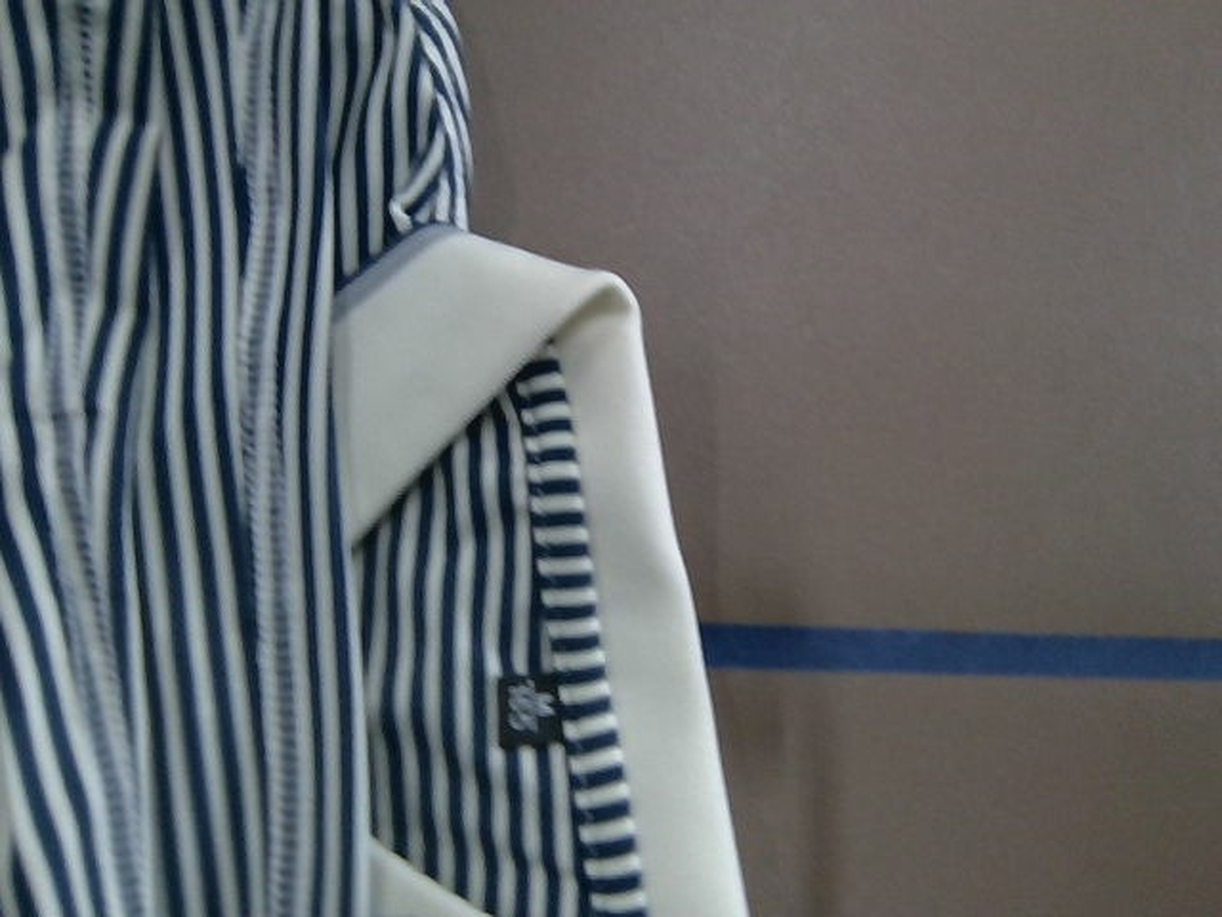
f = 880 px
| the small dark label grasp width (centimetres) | 1.2 |
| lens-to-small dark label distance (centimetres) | 18.2 |
